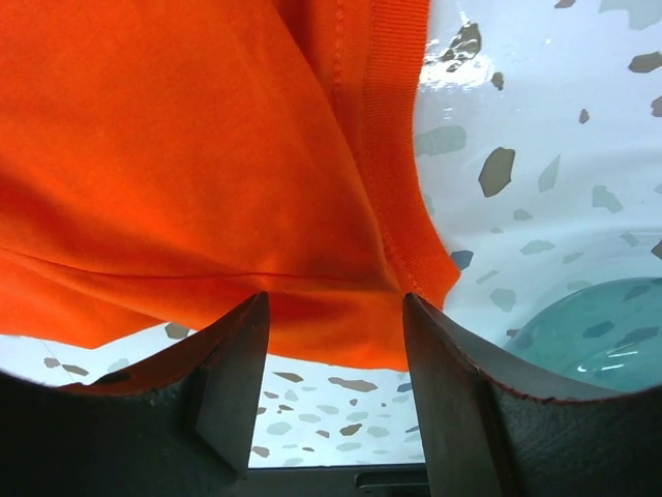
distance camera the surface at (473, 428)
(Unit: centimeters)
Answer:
7.4 cm.
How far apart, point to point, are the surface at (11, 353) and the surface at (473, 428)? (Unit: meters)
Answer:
0.247 m.
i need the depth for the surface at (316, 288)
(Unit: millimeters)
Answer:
156 mm.
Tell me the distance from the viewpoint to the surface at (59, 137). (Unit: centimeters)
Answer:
12.2 cm.
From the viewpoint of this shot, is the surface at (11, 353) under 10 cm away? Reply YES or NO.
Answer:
NO.
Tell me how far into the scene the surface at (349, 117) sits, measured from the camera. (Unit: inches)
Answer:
4.9 in.
